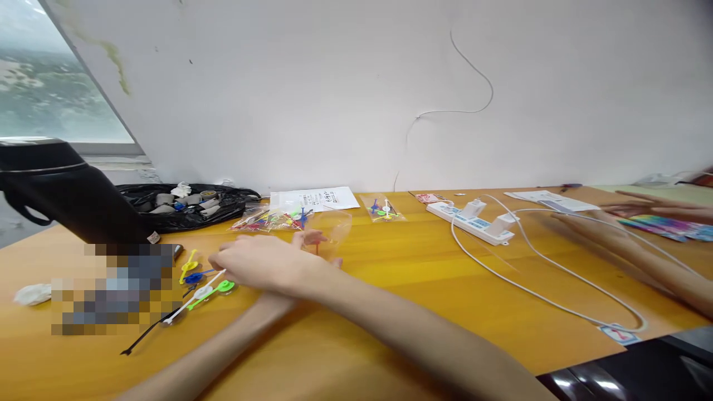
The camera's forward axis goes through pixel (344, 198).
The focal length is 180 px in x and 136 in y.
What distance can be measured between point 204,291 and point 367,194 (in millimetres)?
488

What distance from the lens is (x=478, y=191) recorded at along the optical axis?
75.6 cm

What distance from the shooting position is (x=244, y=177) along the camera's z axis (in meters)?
0.592

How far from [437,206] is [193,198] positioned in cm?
74.6

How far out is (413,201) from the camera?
0.638m

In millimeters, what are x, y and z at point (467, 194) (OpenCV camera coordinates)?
(512, -20, 732)

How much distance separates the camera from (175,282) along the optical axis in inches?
11.19

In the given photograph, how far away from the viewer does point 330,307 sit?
16.6 cm

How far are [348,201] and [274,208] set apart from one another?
0.754ft

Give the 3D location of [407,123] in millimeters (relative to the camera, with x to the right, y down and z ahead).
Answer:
(197, -314, 551)

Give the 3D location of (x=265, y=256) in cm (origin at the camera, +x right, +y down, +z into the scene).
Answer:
(-8.8, 8.7, 19.7)

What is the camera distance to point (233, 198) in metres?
0.518

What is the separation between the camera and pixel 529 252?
40.7 cm

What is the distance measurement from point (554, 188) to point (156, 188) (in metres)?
1.590

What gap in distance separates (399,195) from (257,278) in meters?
0.601

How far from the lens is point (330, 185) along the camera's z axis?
67.3cm

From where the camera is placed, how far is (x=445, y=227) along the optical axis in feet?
1.553
